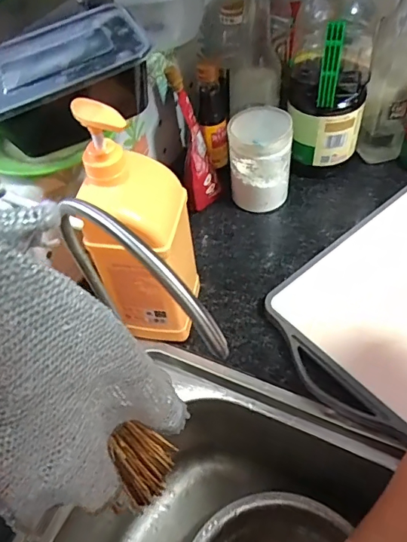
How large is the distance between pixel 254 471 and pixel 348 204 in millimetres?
388

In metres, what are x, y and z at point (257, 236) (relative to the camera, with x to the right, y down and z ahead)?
(0.074, -0.049, 0.633)

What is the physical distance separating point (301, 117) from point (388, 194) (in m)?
0.171

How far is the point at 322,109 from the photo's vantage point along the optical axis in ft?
1.983

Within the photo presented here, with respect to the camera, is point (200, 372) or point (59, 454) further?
point (200, 372)

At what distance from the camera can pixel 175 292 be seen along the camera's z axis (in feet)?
0.754

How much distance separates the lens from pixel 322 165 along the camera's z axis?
678 millimetres

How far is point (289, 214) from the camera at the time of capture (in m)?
0.651

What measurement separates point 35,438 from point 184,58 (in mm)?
598

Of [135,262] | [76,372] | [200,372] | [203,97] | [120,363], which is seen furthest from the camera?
[203,97]

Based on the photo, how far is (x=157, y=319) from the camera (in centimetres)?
50.0

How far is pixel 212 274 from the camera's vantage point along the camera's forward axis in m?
0.597

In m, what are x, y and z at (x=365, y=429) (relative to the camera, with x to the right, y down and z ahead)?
(0.161, 0.156, 0.468)

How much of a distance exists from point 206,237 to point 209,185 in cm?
7.7

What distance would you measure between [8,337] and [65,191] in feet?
1.123

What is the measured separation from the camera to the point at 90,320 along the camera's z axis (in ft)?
0.579

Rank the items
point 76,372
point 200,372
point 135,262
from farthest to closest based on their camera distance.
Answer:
point 200,372, point 135,262, point 76,372

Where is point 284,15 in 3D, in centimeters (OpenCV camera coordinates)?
(12.4, -39.0, 68.1)

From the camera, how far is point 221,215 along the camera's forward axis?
0.658 meters

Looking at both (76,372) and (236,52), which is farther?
(236,52)

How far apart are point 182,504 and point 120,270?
35.3cm

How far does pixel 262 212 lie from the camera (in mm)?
660

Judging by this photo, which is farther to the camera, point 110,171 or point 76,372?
point 110,171
